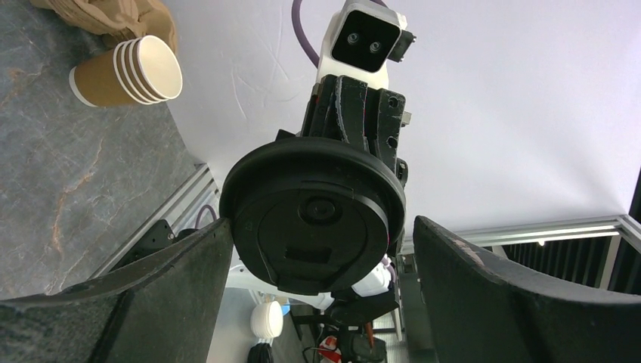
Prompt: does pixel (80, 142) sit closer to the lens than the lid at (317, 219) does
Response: no

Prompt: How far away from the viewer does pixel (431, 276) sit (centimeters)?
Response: 12.1 cm

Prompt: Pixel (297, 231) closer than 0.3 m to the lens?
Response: yes

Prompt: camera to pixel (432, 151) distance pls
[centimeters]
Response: 69.9 cm

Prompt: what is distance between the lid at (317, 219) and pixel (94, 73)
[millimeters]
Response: 465 mm

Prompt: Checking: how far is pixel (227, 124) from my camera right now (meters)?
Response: 0.727 m

